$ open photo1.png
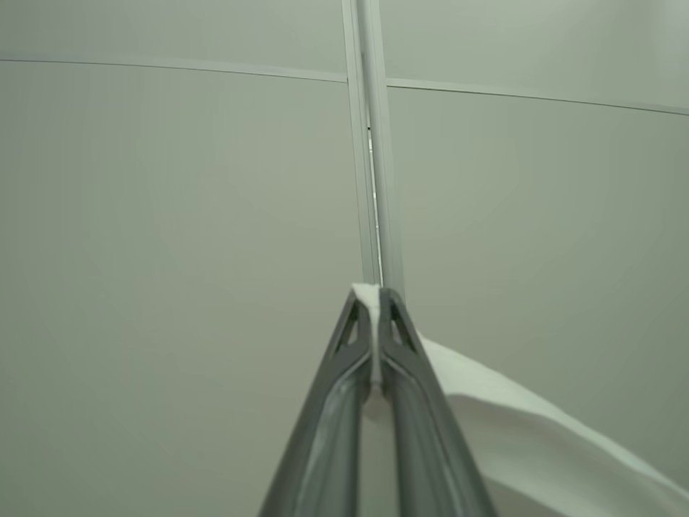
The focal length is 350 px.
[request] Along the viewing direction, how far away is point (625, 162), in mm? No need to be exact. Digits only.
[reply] 788
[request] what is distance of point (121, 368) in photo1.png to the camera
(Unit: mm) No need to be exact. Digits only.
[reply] 536
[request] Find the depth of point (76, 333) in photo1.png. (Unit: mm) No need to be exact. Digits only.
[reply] 532
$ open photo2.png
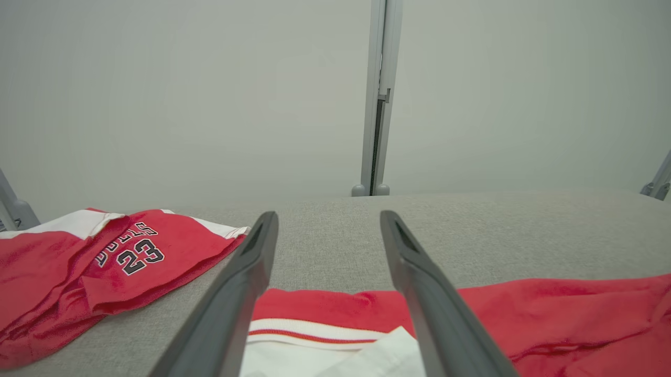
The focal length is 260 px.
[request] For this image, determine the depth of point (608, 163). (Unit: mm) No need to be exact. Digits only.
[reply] 816
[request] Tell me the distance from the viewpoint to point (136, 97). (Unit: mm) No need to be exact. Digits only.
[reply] 591
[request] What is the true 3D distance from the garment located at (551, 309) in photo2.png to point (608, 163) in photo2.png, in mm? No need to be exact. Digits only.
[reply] 983
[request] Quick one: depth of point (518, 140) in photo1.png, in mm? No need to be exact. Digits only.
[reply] 748
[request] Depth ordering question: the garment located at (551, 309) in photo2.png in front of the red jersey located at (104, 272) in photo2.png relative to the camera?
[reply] yes
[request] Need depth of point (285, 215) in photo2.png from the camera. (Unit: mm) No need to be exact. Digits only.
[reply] 372
